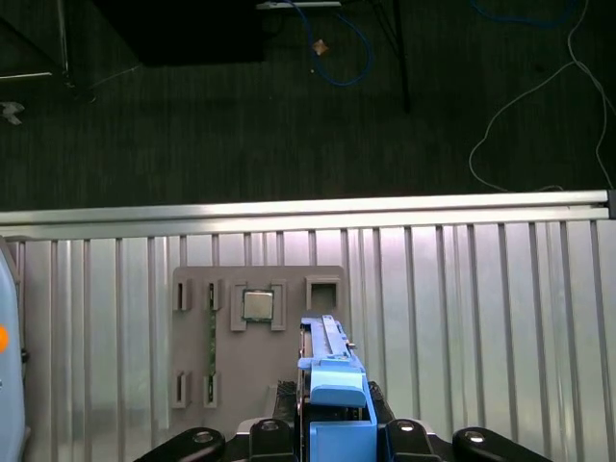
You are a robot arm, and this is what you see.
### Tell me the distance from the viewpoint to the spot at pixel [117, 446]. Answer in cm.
45.0 cm

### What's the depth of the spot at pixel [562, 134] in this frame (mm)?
1332 mm

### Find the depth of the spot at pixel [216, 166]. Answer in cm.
129.0 cm

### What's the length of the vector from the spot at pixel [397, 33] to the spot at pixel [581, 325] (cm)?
109.2 cm

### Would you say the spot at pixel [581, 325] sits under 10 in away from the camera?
nope

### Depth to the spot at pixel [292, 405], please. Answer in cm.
12.9 cm

